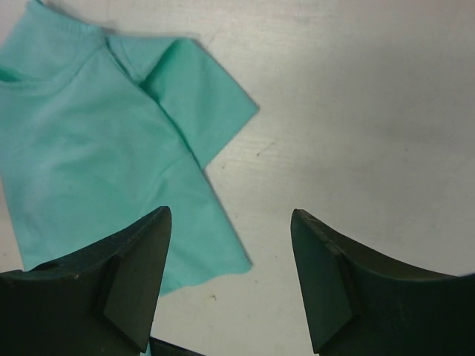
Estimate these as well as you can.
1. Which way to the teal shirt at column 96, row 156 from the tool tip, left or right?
left
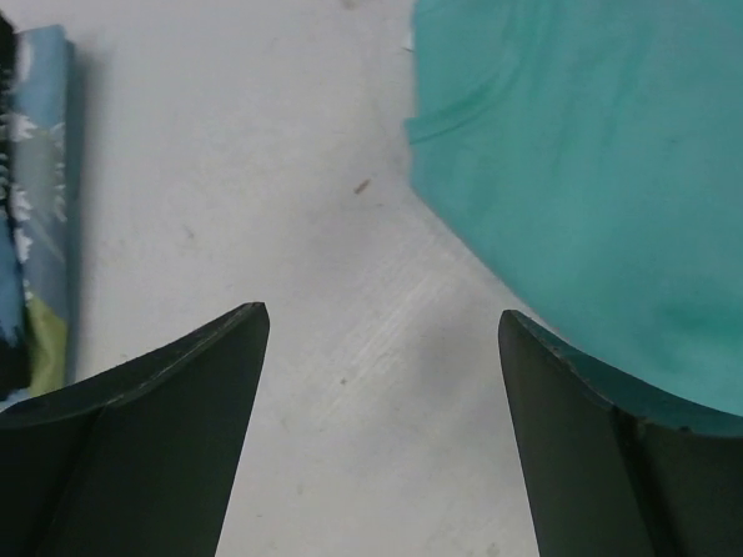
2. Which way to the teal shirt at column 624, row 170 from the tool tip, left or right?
right
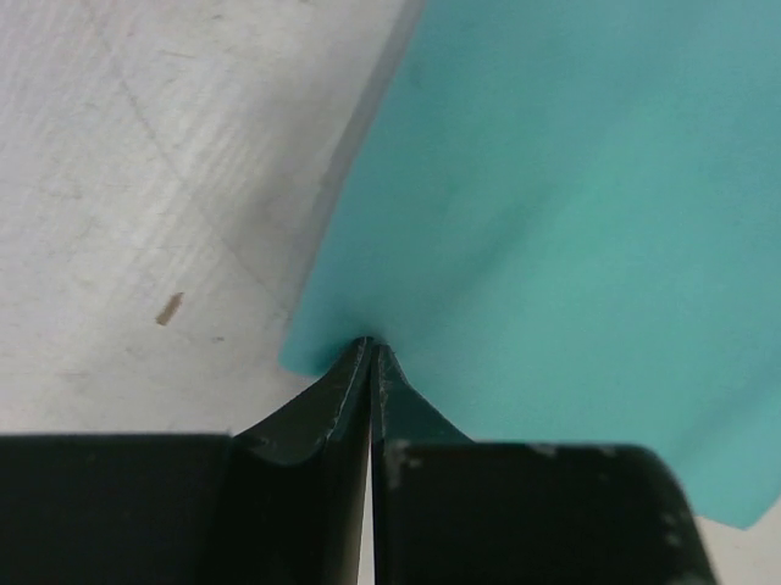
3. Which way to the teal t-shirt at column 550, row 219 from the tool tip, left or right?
right
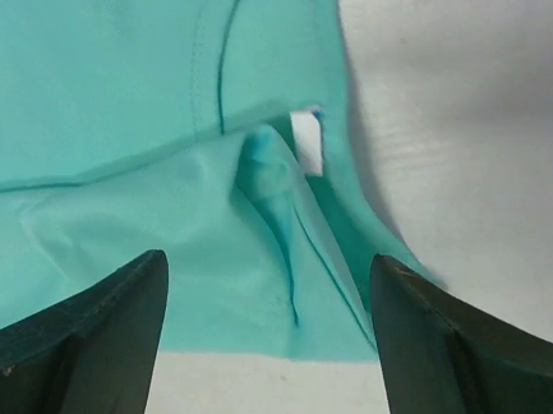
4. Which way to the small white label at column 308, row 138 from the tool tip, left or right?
right
